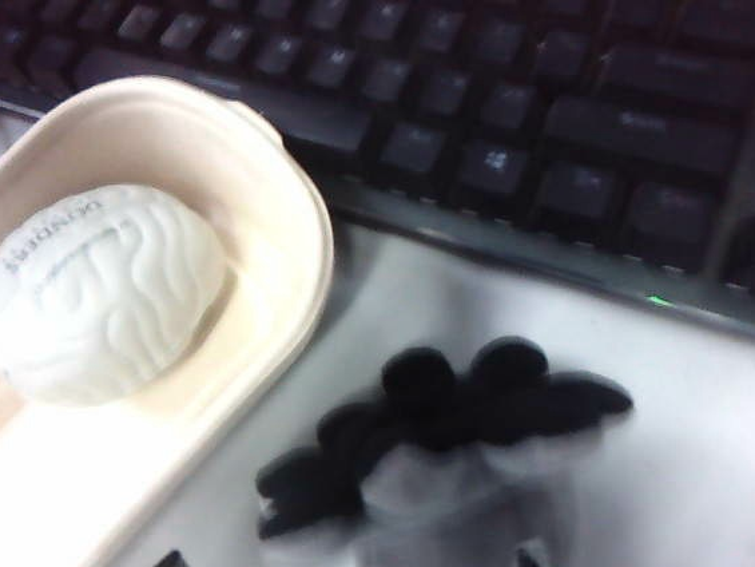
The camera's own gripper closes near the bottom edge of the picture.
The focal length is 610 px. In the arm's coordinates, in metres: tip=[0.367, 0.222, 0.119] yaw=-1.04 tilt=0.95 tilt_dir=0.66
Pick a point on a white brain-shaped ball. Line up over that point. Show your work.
White brain-shaped ball: pixel (99, 294)
Spot straight below the gripper: (389, 558)
Offset right in the image ≈ -0.082 m
Offset up in the image ≈ 0.064 m
Image right, in the arm's axes = (cos(yaw), sin(yaw)) = (cos(-1.04), sin(-1.04)) = (0.506, -0.862)
Image up, in the arm's axes = (-sin(yaw), cos(yaw)) = (0.862, 0.506)
Move = offset right × image right + offset up × image up = -0.082 × (0.506, -0.862) + 0.064 × (0.862, 0.506) = (0.014, 0.103) m
New position = tip + move = (0.367, 0.222) + (0.014, 0.103) = (0.381, 0.325) m
Distance to move = √(0.014² + 0.103²) = 0.104 m
Lined up to begin with (within 0.02 m)? 0.104 ≥ 0.02, so no
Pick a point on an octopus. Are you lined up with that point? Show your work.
Octopus: pixel (440, 455)
Spot straight below the gripper: (389, 558)
Offset right in the image ≈ 0.013 m
Offset up in the image ≈ 0.017 m
Image right, in the arm's axes = (cos(yaw), sin(yaw)) = (cos(-1.04), sin(-1.04)) = (0.506, -0.862)
Image up, in the arm's axes = (-sin(yaw), cos(yaw)) = (0.862, 0.506)
Move = offset right × image right + offset up × image up = 0.013 × (0.506, -0.862) + 0.017 × (0.862, 0.506) = (0.021, -0.003) m
New position = tip + move = (0.367, 0.222) + (0.021, -0.003) = (0.388, 0.219) m
Distance to move = √(0.021² + (-0.003)²) = 0.021 m
Lined up (within 0.02 m)? 0.021 ≥ 0.02, so no
